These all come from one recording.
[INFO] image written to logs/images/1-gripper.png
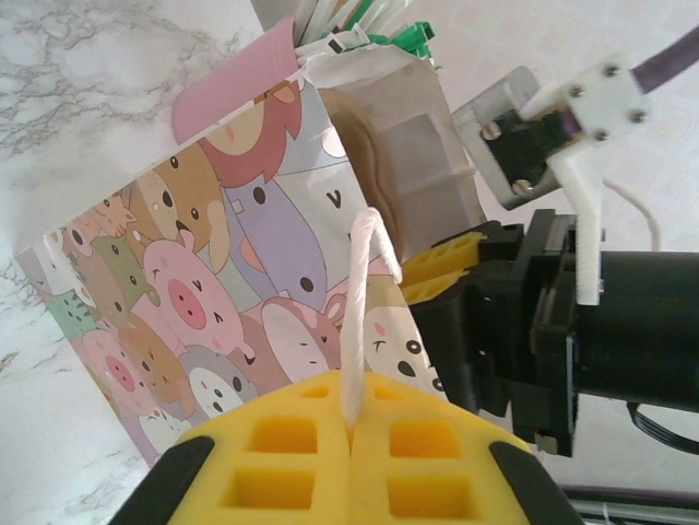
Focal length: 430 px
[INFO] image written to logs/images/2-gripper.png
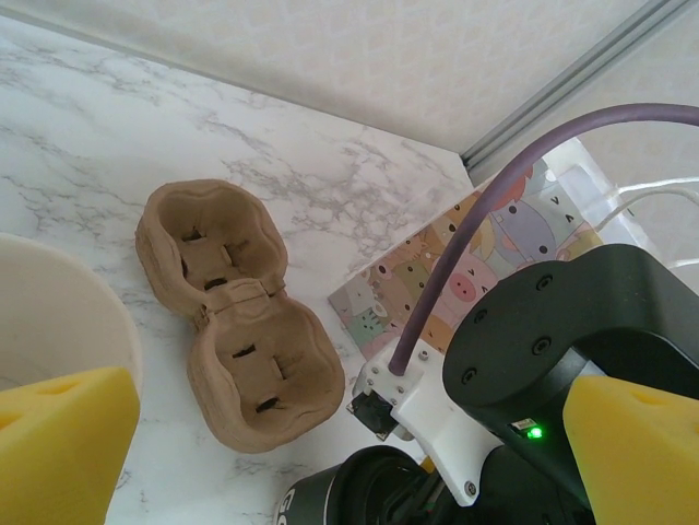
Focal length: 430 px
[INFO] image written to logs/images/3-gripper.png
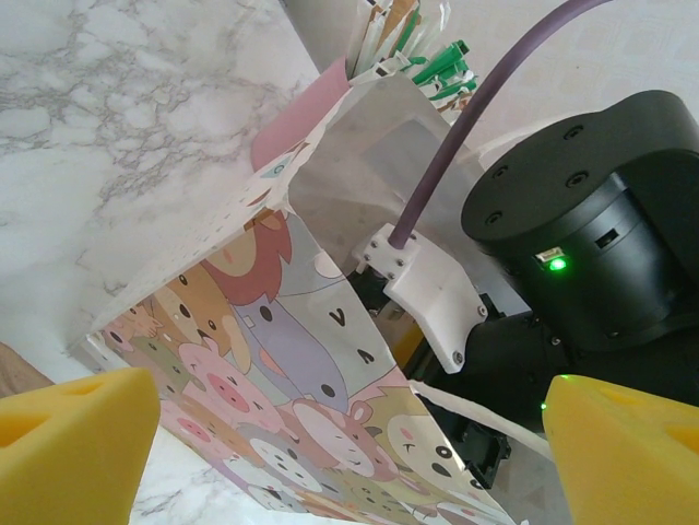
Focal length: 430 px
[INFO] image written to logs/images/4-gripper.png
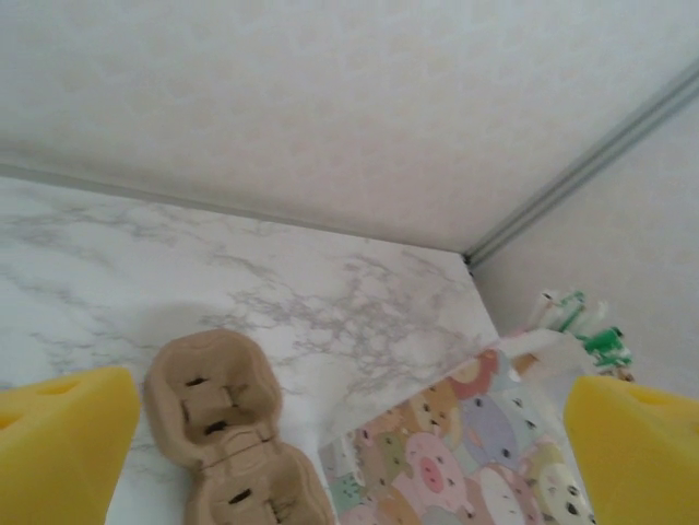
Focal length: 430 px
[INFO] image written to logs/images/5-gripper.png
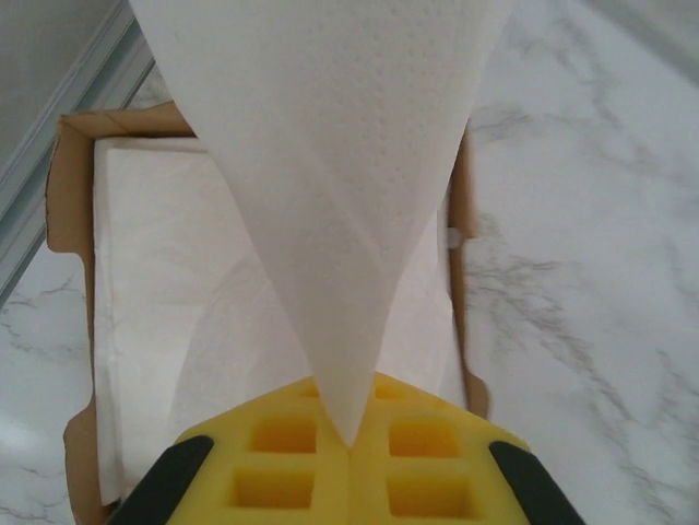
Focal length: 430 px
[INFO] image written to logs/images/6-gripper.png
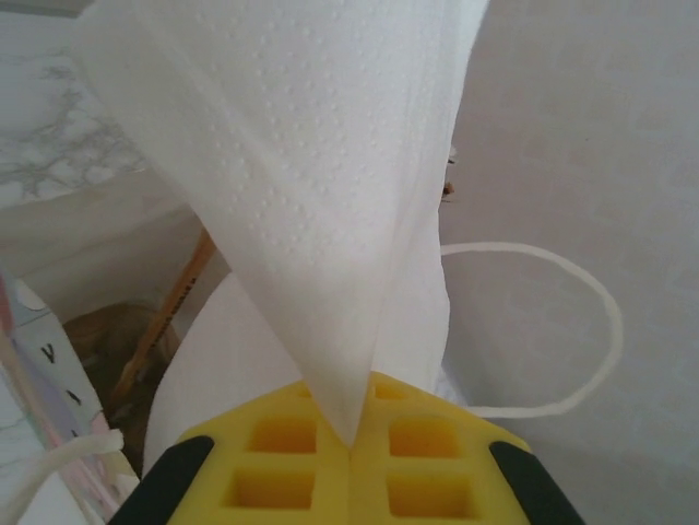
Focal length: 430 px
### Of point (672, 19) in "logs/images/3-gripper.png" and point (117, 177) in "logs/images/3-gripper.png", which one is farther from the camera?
Point (672, 19) in "logs/images/3-gripper.png", it's more distant.

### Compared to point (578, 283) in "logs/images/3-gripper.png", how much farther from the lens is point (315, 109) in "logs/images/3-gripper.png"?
Point (315, 109) in "logs/images/3-gripper.png" is farther by 28.0 cm.

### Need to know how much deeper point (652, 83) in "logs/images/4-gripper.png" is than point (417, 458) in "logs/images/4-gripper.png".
Estimated 28.8 cm.

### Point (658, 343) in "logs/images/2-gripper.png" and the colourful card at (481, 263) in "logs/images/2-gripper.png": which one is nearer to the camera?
The closer one is point (658, 343) in "logs/images/2-gripper.png".

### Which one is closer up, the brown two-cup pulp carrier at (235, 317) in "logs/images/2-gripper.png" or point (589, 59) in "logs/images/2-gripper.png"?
The brown two-cup pulp carrier at (235, 317) in "logs/images/2-gripper.png".

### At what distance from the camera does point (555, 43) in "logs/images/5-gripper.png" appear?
Estimated at 29.6 cm.

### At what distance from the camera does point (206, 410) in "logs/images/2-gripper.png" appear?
I'd estimate 29.4 cm.

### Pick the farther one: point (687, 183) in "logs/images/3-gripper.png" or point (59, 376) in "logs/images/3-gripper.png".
Farther: point (59, 376) in "logs/images/3-gripper.png"

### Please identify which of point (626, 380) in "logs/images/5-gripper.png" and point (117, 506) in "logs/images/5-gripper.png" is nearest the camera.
Point (117, 506) in "logs/images/5-gripper.png", it seems.

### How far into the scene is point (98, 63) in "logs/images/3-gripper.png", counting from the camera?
Somewhere near 39.0 cm.

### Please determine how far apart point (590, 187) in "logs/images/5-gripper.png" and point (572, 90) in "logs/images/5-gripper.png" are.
Best guess: 6.9 cm.

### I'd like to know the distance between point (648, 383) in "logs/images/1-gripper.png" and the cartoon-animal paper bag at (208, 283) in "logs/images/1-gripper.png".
Around 16.7 cm, point to point.

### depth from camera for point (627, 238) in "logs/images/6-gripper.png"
Approximately 47.0 cm.

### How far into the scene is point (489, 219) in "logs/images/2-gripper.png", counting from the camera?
Close to 32.7 cm.

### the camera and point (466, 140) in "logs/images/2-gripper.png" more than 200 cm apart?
No.

